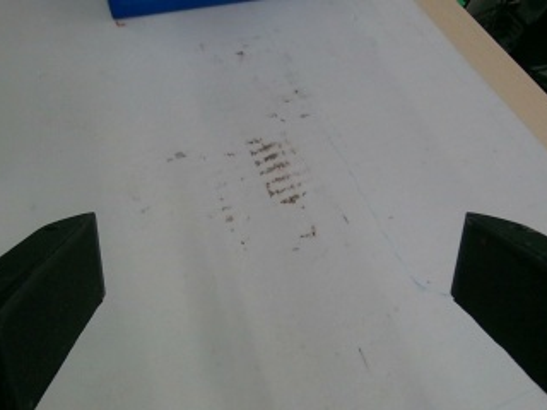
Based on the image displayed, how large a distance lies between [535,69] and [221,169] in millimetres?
1608

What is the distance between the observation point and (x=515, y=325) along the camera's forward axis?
0.268 feet

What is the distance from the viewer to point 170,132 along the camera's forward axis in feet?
1.081

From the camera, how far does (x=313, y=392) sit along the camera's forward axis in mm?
246

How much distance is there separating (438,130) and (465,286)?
0.314m

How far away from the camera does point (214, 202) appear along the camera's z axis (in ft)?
0.991

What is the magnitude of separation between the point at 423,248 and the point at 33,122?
352 millimetres

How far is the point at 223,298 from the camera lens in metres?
0.267

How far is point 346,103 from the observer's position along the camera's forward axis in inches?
14.76

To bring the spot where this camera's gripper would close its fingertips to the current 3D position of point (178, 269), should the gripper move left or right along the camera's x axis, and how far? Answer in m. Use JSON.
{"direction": "left", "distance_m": 0.070}

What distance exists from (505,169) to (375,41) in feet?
0.635

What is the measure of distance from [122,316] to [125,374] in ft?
0.124

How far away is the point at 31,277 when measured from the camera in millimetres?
62

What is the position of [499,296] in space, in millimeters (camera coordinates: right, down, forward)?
(49, 20, 85)

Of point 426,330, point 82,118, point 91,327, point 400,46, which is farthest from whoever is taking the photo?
point 400,46

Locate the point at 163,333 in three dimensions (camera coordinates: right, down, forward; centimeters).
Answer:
(-7.6, 8.8, 24.9)

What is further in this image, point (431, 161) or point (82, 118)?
point (431, 161)

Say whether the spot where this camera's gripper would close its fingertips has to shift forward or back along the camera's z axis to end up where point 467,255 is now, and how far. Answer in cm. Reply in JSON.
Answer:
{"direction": "back", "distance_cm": 1.8}

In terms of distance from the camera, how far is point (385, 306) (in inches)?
11.09

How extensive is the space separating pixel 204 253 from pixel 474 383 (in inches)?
8.22

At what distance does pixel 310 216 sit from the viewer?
309mm

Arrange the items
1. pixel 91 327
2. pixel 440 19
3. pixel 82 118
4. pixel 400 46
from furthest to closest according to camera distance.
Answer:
pixel 440 19
pixel 400 46
pixel 82 118
pixel 91 327

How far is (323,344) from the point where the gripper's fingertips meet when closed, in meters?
0.178

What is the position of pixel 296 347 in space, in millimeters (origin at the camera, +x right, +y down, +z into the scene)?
(15, 98, 258)

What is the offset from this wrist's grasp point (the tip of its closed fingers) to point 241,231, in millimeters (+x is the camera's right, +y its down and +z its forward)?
(-25, 14, 181)

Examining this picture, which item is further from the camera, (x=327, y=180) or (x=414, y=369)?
(x=327, y=180)

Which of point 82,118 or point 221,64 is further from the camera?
point 221,64
